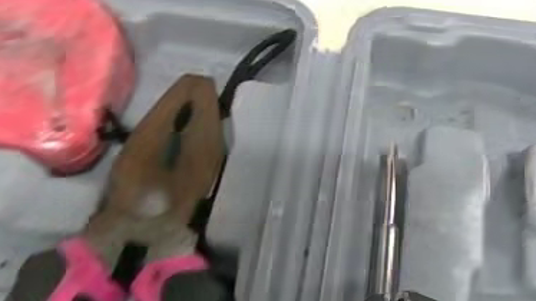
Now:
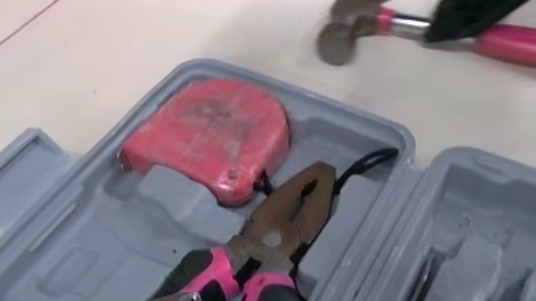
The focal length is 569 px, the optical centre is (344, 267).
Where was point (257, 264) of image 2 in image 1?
[141, 250]
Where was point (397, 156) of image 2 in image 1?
[297, 42]
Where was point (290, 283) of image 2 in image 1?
[201, 263]
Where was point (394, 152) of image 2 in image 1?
[291, 37]
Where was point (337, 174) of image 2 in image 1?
[218, 87]
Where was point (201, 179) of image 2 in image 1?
[10, 143]
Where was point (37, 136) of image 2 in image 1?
out of view
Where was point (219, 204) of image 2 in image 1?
[52, 173]
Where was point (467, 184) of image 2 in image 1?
[399, 59]
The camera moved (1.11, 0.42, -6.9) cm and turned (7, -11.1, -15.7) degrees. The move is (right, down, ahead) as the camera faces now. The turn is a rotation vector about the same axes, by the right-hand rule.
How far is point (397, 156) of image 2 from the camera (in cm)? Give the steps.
In image 1: (297, 42)
Lens distortion: small
Corrected for the turn = (297, 42) rotated by (-7, 11.1, 15.7) degrees = (458, 127)
Disparity in x = 458 − 397 = 61 px
Pixels from centre = 458 − 344 = 114 px
Depth = (focal length × move right − pixels from centre × move ahead) / disparity = (569 × 1.11 − 114 × (-6.9)) / 61 = (631.59 − (-786.6)) / 61 = 1418.19 / 61 = 23.2 cm
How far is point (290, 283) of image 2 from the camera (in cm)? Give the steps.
In image 1: (201, 263)
Lens distortion: small
Corrected for the turn = (201, 263) rotated by (-7, 11.1, 15.7) degrees = (309, 308)
Disparity in y = 308 − 283 = 25 px
Pixels from centre = 308 − 267 = 41 px
Depth = (focal length × move down − pixels from centre × move ahead) / disparity = (569 × 0.42 − 41 × (-6.9)) / 25 = (238.98 − (-282.9)) / 25 = 521.88 / 25 = 20.9 cm
